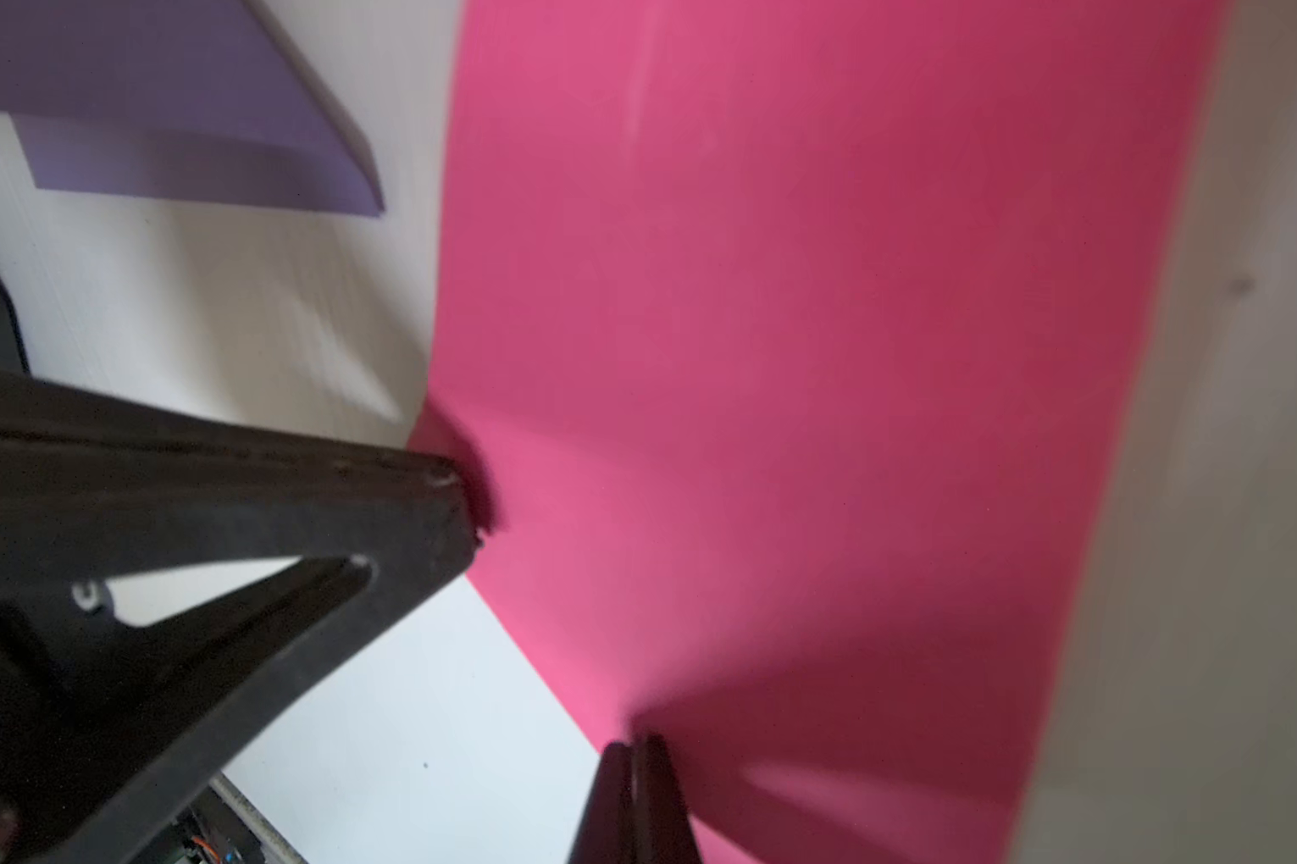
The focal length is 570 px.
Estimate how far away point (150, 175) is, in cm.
10.9
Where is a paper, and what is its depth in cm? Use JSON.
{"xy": [817, 307], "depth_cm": 5.5}
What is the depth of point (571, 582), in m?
0.09
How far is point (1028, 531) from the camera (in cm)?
5.3
